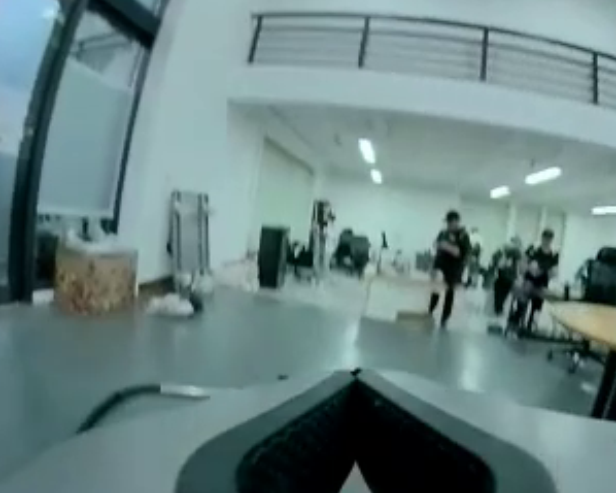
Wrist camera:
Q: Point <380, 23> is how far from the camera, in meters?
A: 3.245m
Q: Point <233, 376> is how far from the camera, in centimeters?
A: 184.4cm
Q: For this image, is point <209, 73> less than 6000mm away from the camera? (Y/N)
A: Y
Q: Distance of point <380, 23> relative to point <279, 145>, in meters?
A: 2.623m
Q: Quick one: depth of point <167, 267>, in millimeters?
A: 3345mm
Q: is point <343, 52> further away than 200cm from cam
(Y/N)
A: Y
